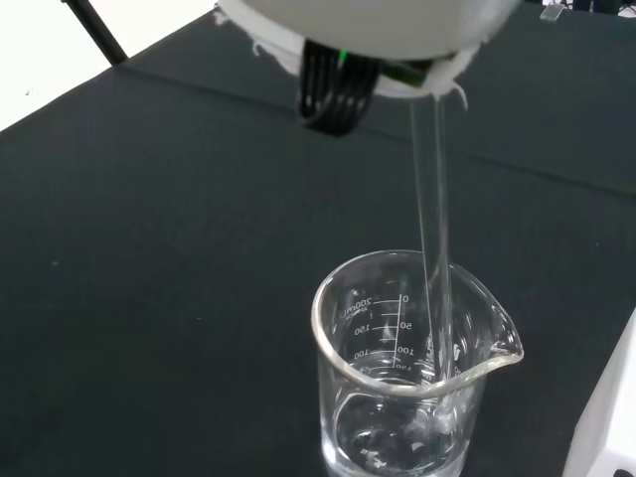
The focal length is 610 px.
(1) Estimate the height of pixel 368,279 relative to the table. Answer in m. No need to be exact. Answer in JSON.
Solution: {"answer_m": 0.09}
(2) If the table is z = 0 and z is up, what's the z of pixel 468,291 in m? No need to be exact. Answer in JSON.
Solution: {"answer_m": 0.09}
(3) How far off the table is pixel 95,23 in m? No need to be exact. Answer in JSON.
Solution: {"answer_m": 0.03}
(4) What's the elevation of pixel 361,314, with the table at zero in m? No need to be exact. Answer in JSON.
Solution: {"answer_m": 0.07}
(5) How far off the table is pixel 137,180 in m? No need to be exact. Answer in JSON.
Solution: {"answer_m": 0.00}
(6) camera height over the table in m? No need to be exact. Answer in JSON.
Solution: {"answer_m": 0.26}
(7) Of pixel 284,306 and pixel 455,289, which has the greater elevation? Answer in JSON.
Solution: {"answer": "pixel 455,289"}
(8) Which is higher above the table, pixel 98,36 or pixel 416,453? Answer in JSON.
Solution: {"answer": "pixel 416,453"}
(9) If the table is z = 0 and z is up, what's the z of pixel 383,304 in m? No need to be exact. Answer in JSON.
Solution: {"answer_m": 0.07}
